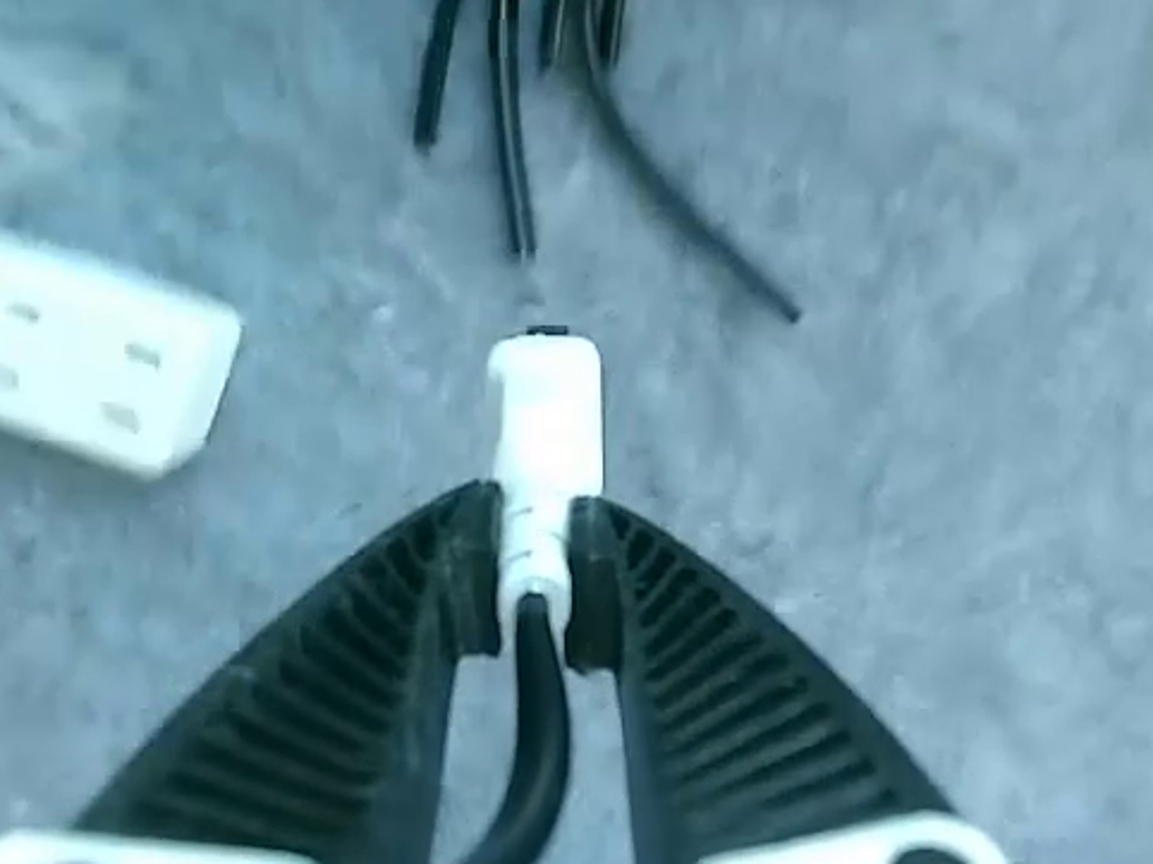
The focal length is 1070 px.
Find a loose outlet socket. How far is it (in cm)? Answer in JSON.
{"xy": [70, 353], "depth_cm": 18.4}
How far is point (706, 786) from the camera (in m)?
0.085
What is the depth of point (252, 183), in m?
0.199
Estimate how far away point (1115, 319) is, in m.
0.203
